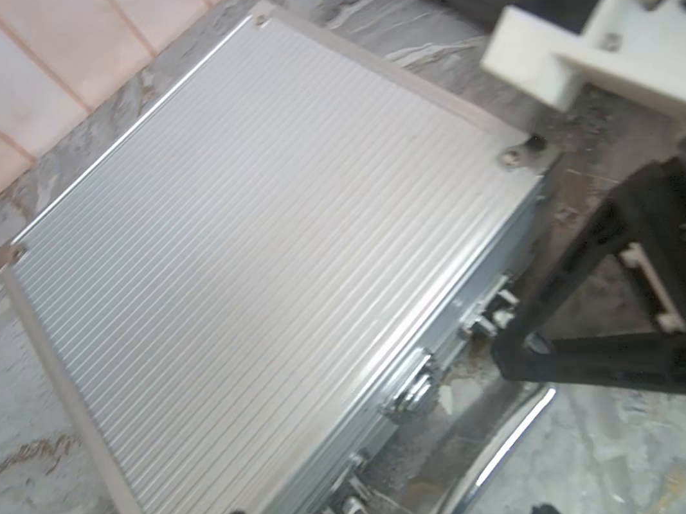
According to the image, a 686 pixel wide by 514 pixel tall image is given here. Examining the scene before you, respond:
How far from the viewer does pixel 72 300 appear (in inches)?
8.80

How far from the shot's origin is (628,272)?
118mm

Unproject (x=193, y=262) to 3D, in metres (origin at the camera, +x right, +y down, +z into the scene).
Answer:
(-0.068, 0.003, 0.210)

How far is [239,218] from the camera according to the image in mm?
212

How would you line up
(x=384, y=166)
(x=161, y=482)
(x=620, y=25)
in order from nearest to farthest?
(x=620, y=25) → (x=161, y=482) → (x=384, y=166)

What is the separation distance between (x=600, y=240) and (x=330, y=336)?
0.330ft

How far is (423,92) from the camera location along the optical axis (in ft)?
0.670

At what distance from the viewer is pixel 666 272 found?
0.349 feet

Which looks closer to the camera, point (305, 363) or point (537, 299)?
point (537, 299)

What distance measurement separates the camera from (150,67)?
1.305 feet

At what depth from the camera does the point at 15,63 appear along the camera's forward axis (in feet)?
1.270

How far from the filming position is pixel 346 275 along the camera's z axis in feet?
0.590

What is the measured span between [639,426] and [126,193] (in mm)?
267

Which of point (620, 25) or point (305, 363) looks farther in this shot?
point (305, 363)

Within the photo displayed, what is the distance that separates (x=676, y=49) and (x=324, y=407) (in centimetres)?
15.5

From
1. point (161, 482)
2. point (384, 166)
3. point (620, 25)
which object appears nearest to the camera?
point (620, 25)

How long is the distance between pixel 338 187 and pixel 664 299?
13.3 centimetres

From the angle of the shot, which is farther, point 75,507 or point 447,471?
point 75,507

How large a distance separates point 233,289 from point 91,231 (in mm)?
94

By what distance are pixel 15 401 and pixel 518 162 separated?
0.320 m

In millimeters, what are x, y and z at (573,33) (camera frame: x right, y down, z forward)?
(71, -64, 128)

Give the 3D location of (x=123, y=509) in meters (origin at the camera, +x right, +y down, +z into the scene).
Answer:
(-0.080, 0.088, 0.166)

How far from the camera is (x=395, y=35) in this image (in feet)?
1.037
